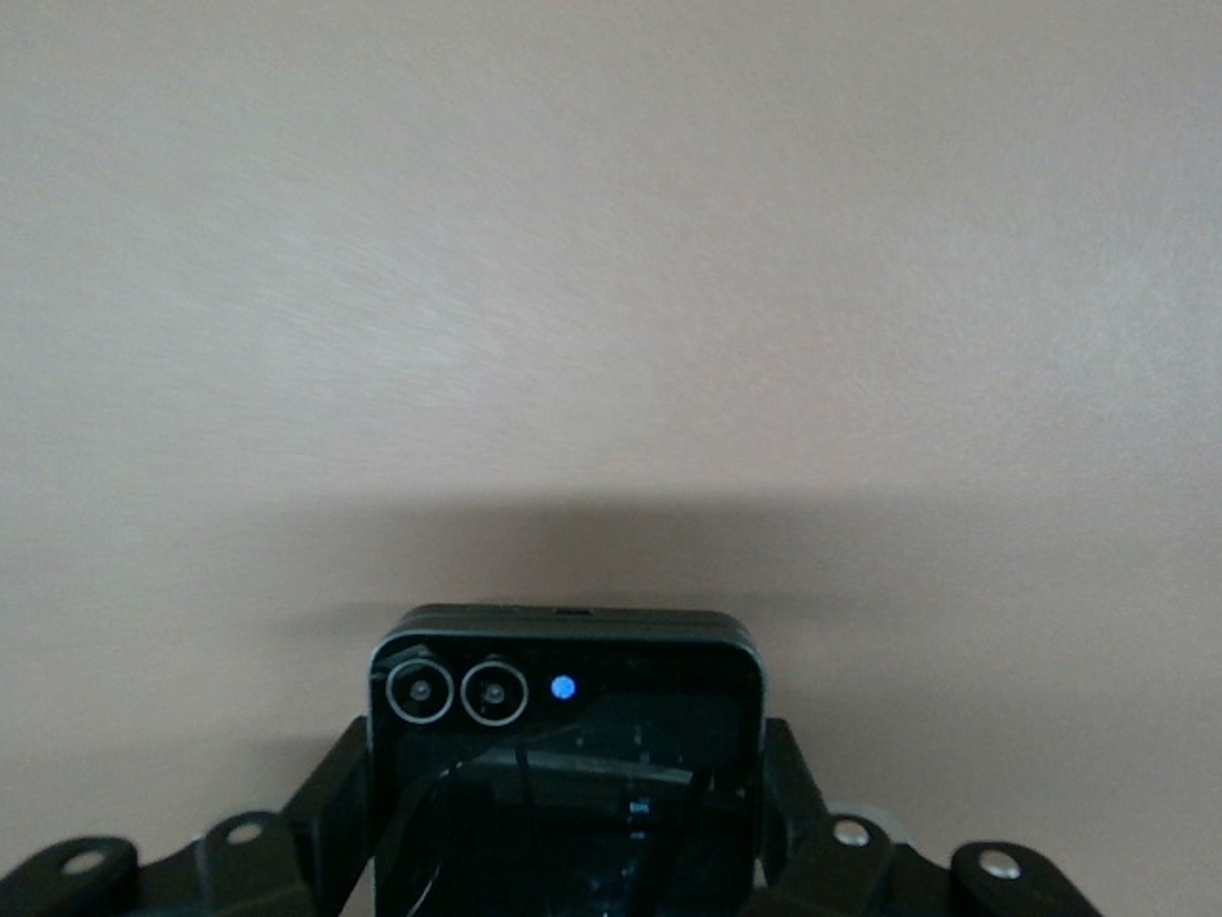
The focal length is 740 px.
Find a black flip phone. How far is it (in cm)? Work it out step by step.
Position in the image: (566, 753)
Opposite edges: (371, 761), (758, 761)
Size in the image = 758 − 371 = 387 px
True size ≈ 7.0 cm
Distance = focal length × true size / size in the image = 740 × 7.0 / 387 = 13.4 cm
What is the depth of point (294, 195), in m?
0.161
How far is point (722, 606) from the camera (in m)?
0.176
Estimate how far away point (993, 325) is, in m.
0.179
